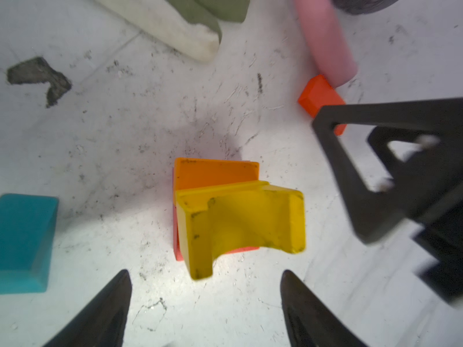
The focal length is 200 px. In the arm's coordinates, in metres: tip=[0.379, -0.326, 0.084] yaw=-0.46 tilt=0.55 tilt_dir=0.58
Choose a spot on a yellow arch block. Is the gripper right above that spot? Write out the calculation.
Yellow arch block: at (271, 205)
Where the gripper would land: (182, 240)
Error right in the image ≈ 0.032 m
Error up in the image ≈ 0.035 m
Image right, in the arm's axes = (cos(yaw), sin(yaw)) = (cos(-0.46), sin(-0.46)) = (0.896, -0.444)
Image up, in the arm's axes = (-sin(yaw), cos(yaw)) = (0.444, 0.896)
Move = error right × image right + error up × image up = 0.032 × (0.896, -0.444) + 0.035 × (0.444, 0.896) = (0.044, 0.017) m
New position = tip + move = (0.379, -0.326) + (0.044, 0.017) = (0.423, -0.309) m
Length of the move = √(0.044² + 0.017²) = 0.047 m
Lined up (within 0.02 m)? 0.047 ≥ 0.02, so no
